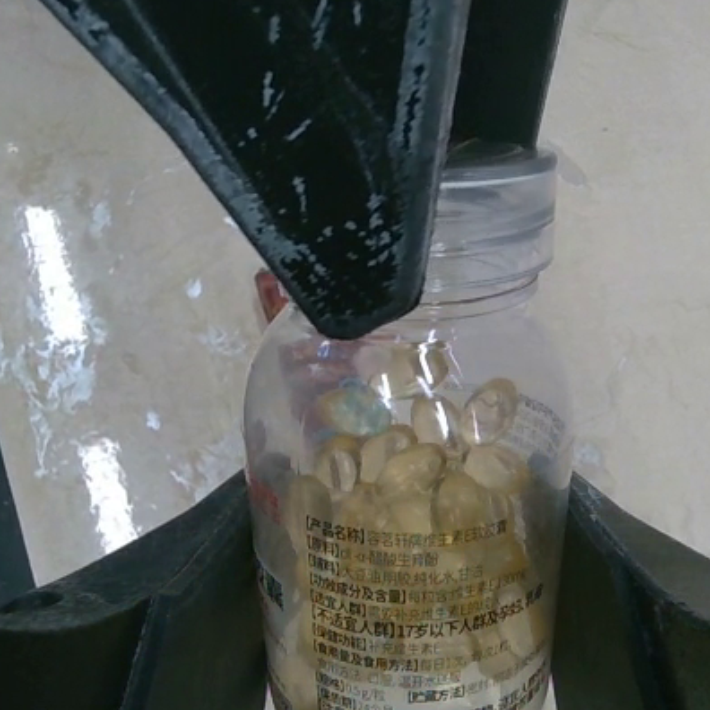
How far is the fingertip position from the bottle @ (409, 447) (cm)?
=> about 5.0 centimeters
